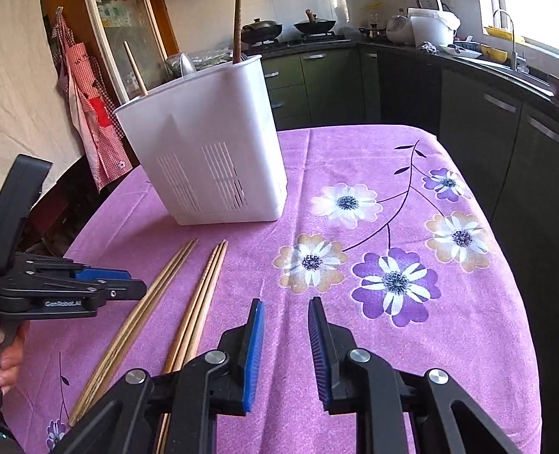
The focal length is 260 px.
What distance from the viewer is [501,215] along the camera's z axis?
2.013ft

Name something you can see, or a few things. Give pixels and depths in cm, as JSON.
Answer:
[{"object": "stove", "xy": [272, 44], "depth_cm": 156.5}, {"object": "table", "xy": [461, 350], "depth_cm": 13.2}, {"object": "white slotted utensil holder", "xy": [209, 147], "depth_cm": 21.5}, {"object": "red checked apron", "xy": [89, 114], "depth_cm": 91.1}]

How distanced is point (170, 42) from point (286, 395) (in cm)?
232.3

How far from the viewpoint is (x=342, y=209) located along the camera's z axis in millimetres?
263

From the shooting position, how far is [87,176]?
1761 mm

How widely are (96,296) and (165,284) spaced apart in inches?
3.67

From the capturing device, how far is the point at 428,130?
0.969 m

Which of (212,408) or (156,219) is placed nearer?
(212,408)

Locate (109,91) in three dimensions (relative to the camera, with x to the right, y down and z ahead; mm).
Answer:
(-814, -670, 936)

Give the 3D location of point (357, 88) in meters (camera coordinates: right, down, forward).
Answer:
(0.536, -0.970, 1.575)

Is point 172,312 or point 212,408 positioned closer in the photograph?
point 212,408

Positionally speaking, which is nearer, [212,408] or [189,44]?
[212,408]

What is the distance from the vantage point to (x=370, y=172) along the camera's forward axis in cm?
30.2

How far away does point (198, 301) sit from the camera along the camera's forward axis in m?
0.211

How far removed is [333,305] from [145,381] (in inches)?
5.87

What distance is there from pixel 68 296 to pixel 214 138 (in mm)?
166

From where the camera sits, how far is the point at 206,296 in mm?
214

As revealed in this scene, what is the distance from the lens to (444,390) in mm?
55
